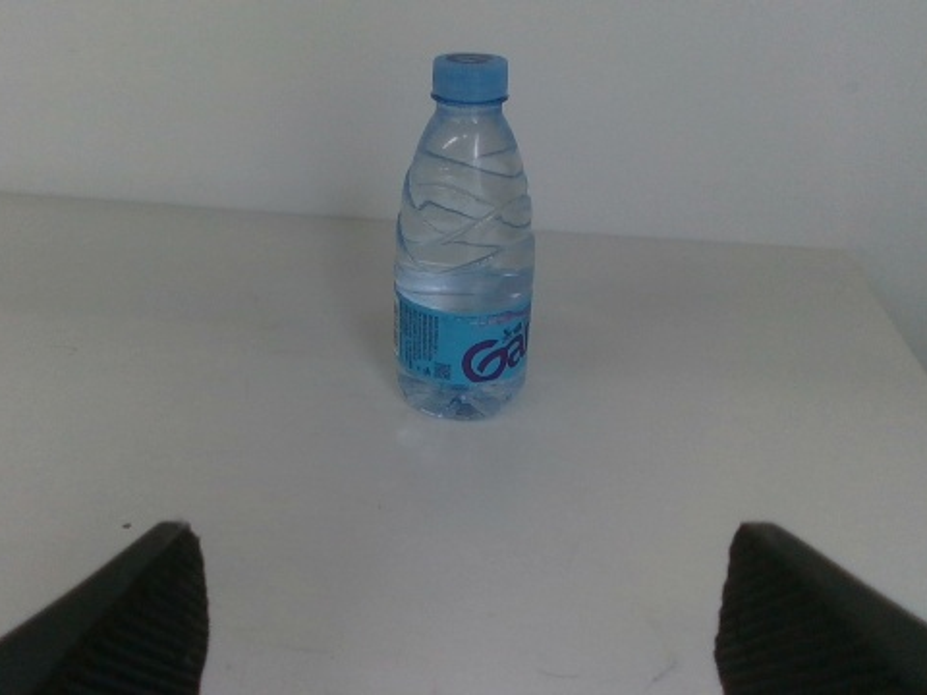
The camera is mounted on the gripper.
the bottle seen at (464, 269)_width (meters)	0.061
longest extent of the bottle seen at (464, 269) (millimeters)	167
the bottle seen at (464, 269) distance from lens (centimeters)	38.2
